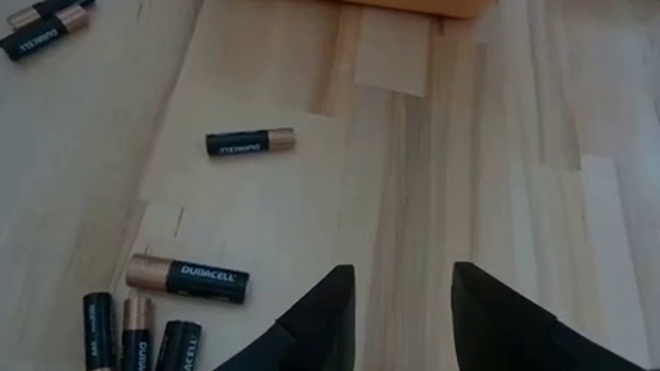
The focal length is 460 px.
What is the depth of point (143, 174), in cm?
21.3
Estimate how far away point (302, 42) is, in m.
0.263
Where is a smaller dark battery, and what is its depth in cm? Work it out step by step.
Position in the image: (179, 350)
Endpoints: (161, 348), (197, 352)
Size in the image = sqrt((197 - 161)^2 + (352 - 348)^2) = 36 px
True size ≈ 1.4 cm
Depth = focal length * true size / size in the image = 460 * 1.4 / 36 = 17.9 cm
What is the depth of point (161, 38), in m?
0.246
